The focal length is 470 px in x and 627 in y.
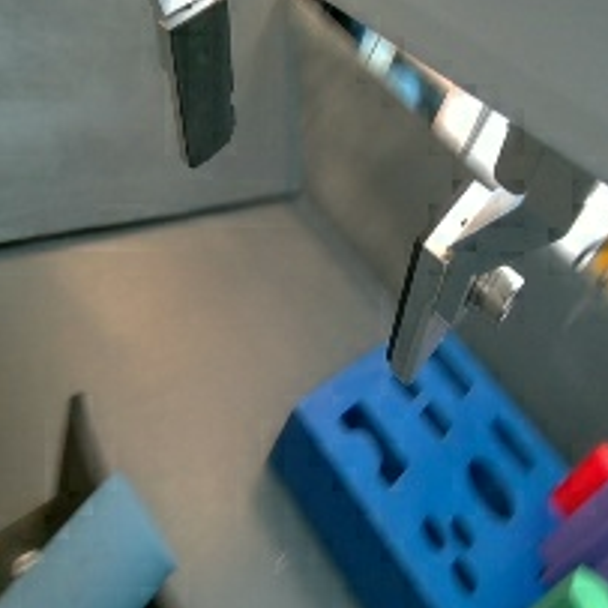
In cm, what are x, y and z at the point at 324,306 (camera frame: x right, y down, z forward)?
(2.2, 0.3, 50.5)

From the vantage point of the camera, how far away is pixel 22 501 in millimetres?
249

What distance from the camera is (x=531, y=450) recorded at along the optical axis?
43.2cm

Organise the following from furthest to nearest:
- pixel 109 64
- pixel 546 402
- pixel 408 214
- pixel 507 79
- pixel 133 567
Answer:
pixel 408 214, pixel 546 402, pixel 109 64, pixel 133 567, pixel 507 79

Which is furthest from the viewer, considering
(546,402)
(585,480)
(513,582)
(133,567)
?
(546,402)

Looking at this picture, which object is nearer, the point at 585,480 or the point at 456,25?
the point at 456,25

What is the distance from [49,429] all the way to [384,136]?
17.42 inches

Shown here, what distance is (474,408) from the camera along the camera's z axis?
0.429m

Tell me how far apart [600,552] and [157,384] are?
315 mm

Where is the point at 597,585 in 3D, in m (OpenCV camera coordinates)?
(0.171, 0.123, 0.277)

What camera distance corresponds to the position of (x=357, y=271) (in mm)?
584

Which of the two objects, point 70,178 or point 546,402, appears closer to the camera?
point 70,178

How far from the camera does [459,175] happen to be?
0.535 meters

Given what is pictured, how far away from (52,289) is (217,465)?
163mm

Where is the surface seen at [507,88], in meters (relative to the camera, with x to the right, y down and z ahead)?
(0.029, -0.023, 0.068)

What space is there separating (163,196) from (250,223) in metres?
0.110

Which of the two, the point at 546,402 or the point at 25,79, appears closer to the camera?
the point at 25,79

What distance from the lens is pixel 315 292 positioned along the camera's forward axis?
51.4 cm

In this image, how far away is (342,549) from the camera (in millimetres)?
316

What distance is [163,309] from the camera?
0.390m

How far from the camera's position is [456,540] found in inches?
13.21

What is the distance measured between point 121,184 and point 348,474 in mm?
281

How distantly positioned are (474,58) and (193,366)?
0.325m
